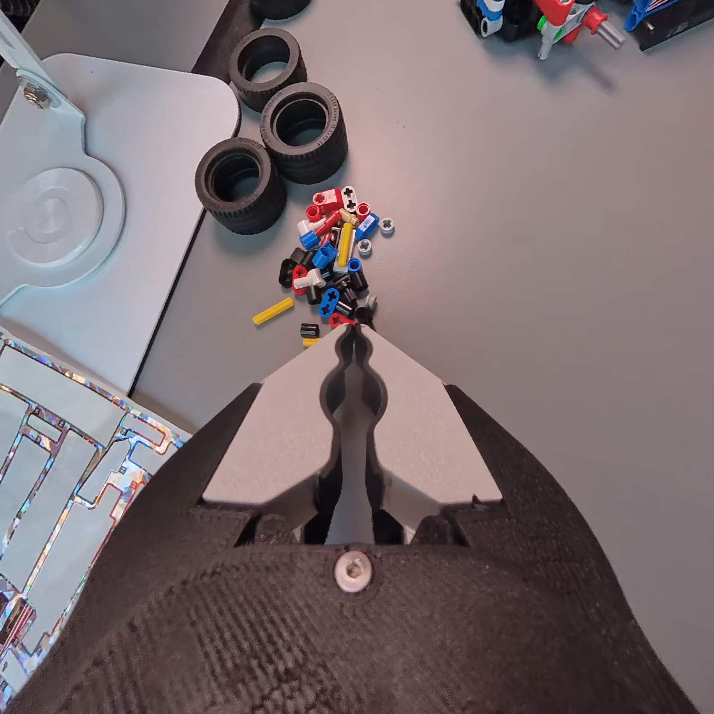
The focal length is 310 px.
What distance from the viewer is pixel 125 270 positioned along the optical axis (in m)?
0.180

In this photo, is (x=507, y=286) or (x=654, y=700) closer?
(x=654, y=700)

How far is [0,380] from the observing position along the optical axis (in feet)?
0.585

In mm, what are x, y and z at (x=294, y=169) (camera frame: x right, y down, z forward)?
(-33, -98, 164)

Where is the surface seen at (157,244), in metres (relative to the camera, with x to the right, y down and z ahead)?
(-0.115, -0.065, 0.180)

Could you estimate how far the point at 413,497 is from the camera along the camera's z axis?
0.218 ft

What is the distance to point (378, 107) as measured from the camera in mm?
178

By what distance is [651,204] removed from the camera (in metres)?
0.150

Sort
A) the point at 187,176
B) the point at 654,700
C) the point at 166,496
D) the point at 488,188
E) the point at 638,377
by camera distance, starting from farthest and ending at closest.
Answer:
the point at 187,176 > the point at 488,188 > the point at 638,377 > the point at 166,496 > the point at 654,700

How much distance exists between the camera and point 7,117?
0.209 m

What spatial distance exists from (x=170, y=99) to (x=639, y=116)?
261 millimetres

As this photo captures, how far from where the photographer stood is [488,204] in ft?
0.530

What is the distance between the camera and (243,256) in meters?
0.176

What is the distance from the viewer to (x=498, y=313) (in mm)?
153

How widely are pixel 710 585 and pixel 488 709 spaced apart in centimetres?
16.0

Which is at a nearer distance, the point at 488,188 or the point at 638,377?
the point at 638,377

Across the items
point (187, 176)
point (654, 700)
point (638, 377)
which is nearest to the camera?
point (654, 700)

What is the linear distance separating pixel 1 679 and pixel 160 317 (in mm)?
195

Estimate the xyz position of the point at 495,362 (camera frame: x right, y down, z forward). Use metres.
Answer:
(0.066, 0.003, 0.150)

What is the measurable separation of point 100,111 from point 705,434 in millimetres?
370

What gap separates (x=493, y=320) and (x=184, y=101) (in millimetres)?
225

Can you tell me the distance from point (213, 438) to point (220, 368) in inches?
3.93
